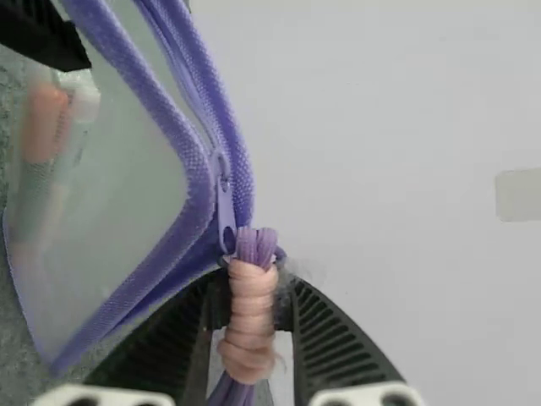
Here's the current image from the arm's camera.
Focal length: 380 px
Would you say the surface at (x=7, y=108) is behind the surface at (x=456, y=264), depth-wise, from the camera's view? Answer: no
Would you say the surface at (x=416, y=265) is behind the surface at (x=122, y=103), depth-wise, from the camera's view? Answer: yes
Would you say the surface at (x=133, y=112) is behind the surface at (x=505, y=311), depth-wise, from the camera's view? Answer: no
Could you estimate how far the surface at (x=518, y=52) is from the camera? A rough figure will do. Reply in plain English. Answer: The picture puts the surface at (x=518, y=52) at a depth of 40 centimetres.
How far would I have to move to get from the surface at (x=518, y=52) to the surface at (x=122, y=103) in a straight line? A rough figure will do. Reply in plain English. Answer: A straight line from the surface at (x=518, y=52) to the surface at (x=122, y=103) would be 41 centimetres long.
